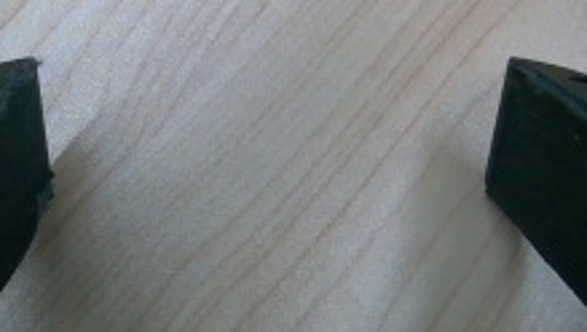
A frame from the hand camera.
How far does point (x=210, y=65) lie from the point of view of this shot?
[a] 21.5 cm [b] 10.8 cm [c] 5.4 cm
b
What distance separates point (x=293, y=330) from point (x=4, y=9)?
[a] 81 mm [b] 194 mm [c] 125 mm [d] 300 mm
a
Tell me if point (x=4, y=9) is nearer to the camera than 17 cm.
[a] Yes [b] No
a
